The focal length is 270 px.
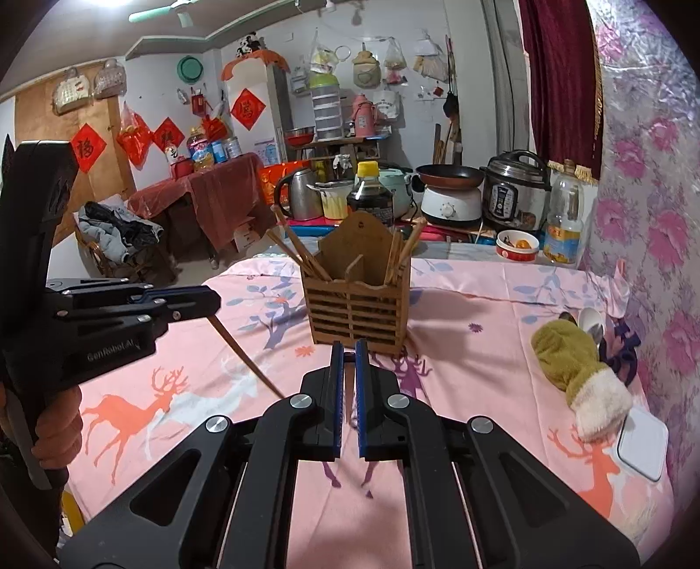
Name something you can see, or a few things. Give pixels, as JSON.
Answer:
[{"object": "chopstick", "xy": [241, 351]}]

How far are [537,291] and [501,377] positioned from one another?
0.899 feet

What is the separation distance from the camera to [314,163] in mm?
2079

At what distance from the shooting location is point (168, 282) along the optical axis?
1851 millimetres

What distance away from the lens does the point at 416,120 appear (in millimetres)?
2041

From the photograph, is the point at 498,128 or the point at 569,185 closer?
the point at 569,185

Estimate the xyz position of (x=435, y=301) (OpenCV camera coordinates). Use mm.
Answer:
(160, 41, 493)

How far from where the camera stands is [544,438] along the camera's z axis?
0.696ft

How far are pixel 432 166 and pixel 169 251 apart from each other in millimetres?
2257

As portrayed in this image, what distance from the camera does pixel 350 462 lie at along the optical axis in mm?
239

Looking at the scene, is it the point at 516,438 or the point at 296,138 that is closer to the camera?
the point at 516,438

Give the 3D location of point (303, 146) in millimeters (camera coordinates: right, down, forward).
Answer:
(-397, -1131, 2064)

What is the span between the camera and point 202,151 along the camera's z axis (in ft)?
5.06

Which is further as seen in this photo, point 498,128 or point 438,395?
point 498,128

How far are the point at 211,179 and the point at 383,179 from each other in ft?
4.38

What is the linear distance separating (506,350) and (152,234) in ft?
6.61

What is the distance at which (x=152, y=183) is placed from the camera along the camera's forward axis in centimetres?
194.1

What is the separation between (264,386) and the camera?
346mm
